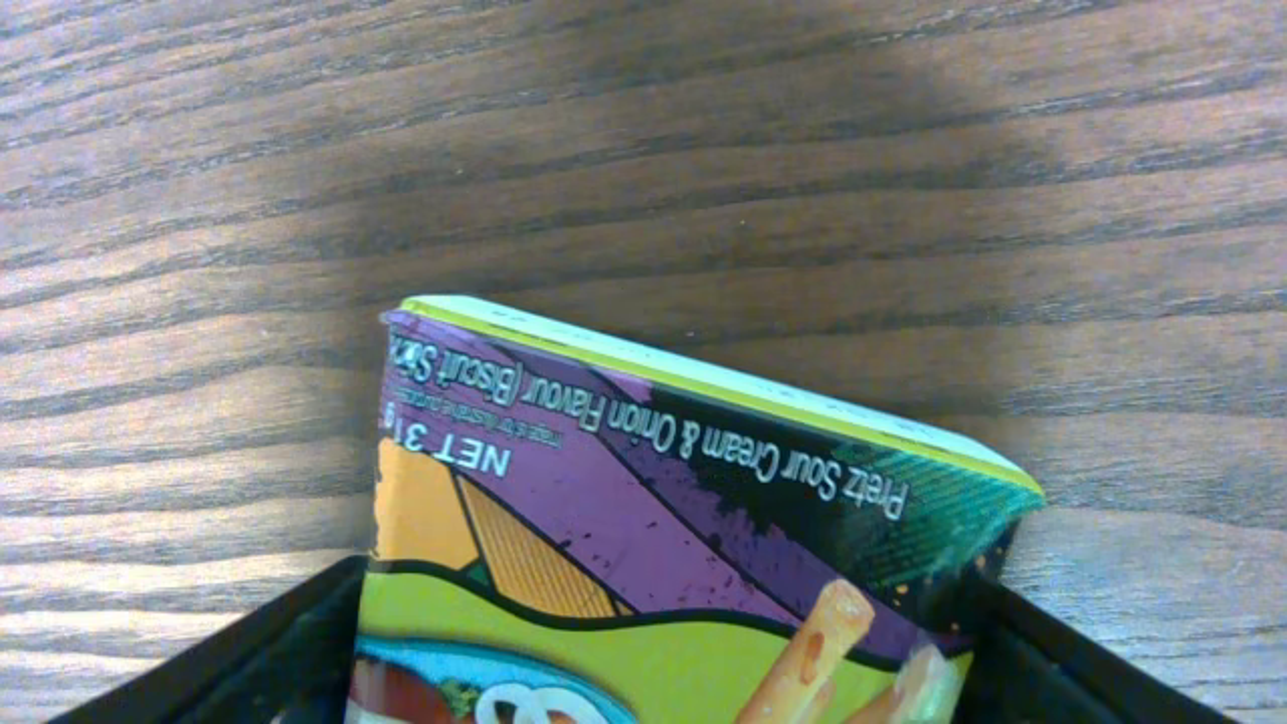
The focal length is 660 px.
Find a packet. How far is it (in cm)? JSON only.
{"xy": [632, 495], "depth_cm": 7.3}
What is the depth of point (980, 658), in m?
0.078
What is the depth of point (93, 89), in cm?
11.5
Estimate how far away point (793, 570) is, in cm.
7.3
